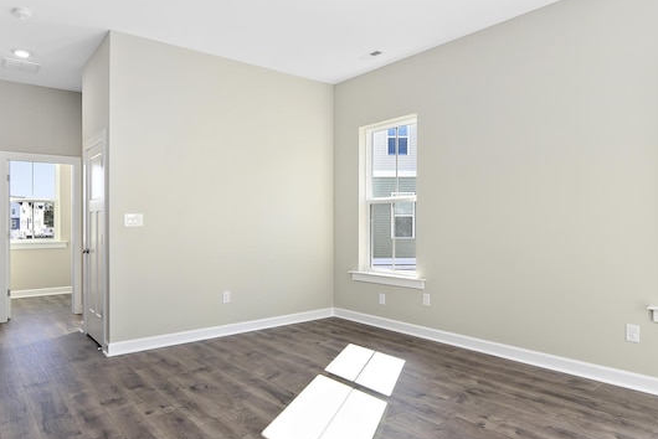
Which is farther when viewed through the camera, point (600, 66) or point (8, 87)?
point (8, 87)

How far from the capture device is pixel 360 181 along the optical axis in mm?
5468

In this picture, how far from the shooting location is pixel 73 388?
10.4ft

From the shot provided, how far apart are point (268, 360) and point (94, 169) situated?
2638 mm

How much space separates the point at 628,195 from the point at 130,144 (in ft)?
13.5

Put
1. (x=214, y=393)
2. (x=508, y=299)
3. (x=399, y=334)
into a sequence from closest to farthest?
1. (x=214, y=393)
2. (x=508, y=299)
3. (x=399, y=334)

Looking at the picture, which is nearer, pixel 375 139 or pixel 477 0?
pixel 477 0

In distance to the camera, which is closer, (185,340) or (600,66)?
(600,66)

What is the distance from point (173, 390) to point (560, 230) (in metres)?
3.21

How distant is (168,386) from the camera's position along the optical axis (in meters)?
3.26

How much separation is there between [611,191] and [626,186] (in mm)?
99

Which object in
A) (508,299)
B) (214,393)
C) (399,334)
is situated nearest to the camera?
(214,393)

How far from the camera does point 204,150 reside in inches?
182

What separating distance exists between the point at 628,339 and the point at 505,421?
1.26 m

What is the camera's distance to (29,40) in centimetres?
413

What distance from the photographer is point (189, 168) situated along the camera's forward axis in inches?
177

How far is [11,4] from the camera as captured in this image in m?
3.43

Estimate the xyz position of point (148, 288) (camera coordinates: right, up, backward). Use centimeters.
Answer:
(-174, -66, -421)

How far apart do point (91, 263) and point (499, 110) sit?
14.2 ft

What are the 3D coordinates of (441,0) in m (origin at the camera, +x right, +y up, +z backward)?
(0.89, 1.75, -3.59)

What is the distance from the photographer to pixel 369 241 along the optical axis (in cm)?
550

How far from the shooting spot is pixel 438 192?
4.55 meters

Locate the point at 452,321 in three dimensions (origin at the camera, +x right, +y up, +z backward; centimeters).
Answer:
(119, -99, -442)
